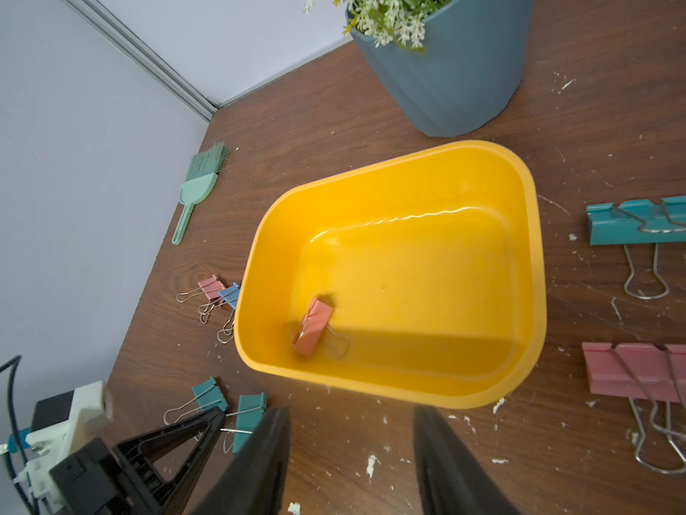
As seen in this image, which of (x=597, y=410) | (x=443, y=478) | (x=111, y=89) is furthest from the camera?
(x=111, y=89)

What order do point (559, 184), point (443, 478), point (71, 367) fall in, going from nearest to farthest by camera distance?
point (443, 478), point (559, 184), point (71, 367)

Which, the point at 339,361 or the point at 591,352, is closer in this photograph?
the point at 591,352

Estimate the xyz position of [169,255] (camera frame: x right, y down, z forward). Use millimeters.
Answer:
(-341, -3, 563)

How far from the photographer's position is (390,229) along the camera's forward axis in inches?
11.50

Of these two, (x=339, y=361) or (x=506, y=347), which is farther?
(x=339, y=361)

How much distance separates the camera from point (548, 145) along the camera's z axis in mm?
245

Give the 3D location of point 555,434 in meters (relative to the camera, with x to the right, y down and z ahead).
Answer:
(0.130, 0.102, 0.178)

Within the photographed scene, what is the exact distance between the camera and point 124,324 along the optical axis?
0.553m

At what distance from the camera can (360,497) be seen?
8.70 inches

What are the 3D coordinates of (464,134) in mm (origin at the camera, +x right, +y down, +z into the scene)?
(121, -114, 291)

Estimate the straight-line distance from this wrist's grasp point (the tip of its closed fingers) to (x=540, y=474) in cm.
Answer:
16.0

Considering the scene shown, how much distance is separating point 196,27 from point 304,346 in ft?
1.919

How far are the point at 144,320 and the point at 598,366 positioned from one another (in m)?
0.625

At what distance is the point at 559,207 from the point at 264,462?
9.99 inches

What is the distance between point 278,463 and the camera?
0.079 metres

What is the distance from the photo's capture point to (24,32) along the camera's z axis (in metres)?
0.459

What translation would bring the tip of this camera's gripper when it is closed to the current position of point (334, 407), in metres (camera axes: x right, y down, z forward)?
(-0.007, 0.074, 0.164)

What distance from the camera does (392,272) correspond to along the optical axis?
274 mm

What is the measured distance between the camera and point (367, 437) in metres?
0.234

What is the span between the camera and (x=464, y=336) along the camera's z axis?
0.221 m

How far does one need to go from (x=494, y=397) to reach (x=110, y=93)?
29.55 inches

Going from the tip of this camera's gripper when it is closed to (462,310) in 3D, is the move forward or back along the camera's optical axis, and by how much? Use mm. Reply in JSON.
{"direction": "forward", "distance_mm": 134}

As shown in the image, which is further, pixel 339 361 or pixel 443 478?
pixel 339 361

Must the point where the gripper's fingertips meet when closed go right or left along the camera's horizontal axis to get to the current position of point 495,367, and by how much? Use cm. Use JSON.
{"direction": "right", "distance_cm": 10.7}

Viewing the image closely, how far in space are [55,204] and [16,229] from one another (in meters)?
0.063

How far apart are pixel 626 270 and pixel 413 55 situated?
0.640ft
